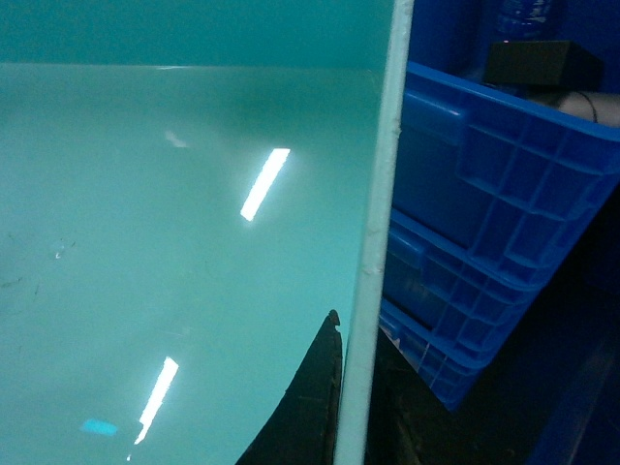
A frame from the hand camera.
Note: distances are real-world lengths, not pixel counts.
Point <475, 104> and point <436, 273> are 20 centimetres apart.
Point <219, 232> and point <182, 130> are 6 centimetres apart.
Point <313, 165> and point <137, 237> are 9 centimetres apart.
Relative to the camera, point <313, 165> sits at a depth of 17 centimetres.
